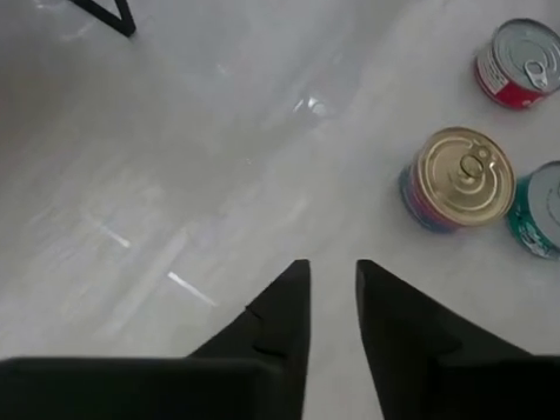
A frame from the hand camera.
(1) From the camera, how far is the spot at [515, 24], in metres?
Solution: 0.378 m
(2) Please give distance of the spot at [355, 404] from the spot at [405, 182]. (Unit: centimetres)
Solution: 18.8 cm
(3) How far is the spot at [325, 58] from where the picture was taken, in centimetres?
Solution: 37.2 cm
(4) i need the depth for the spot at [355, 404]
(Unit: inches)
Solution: 11.5 in
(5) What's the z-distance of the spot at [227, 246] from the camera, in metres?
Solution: 0.311 m
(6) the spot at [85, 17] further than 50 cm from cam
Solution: no
